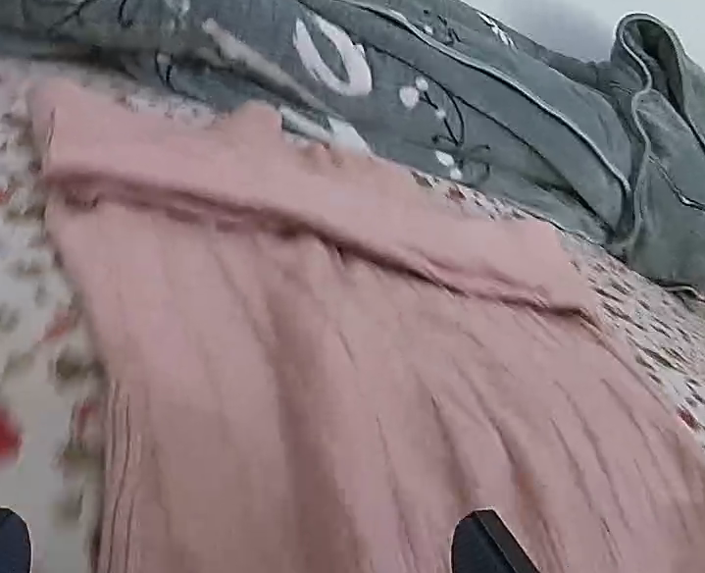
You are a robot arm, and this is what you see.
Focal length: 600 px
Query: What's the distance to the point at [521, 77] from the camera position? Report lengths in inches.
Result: 26.0
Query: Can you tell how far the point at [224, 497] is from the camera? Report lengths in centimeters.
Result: 15.3
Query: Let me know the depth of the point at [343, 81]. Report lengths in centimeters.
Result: 56.0
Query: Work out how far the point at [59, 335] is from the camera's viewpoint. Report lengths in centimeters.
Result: 17.7
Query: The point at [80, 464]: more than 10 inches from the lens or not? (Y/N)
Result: N
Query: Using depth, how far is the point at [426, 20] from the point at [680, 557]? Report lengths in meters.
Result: 0.619
